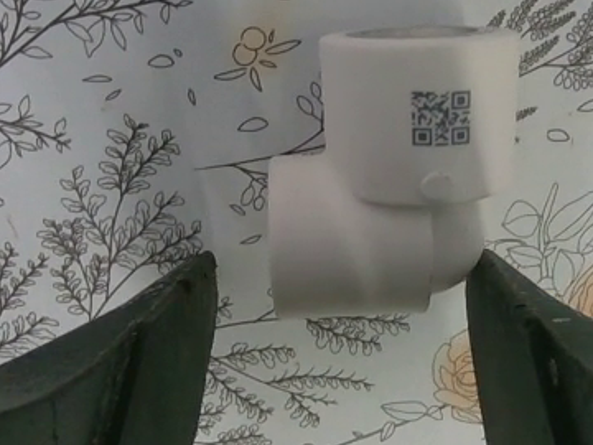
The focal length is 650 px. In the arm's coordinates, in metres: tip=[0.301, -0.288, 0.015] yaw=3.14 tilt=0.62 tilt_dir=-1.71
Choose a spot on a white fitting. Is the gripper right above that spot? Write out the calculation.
White fitting: at (389, 170)
Going straight down, the gripper lands at: (340, 271)
Offset right in the picture ~ 0.007 m
Offset up in the picture ~ 0.030 m
Picture right, in the arm's axes = (cos(yaw), sin(yaw)) = (cos(3.14), sin(3.14)) = (-1.000, 0.002)
Picture up, in the arm's axes = (-sin(yaw), cos(yaw)) = (-0.002, -1.000)
Move = offset right * picture right + offset up * picture up = 0.007 * (-1.000, 0.002) + 0.030 * (-0.002, -1.000) = (-0.007, -0.030) m
New position = tip + move = (0.301, -0.288) + (-0.007, -0.030) = (0.294, -0.318) m
Distance to move = sqrt((-0.007)**2 + (-0.030)**2) = 0.031 m
Lined up (within 0.02 m)? 0.031 >= 0.02, so no
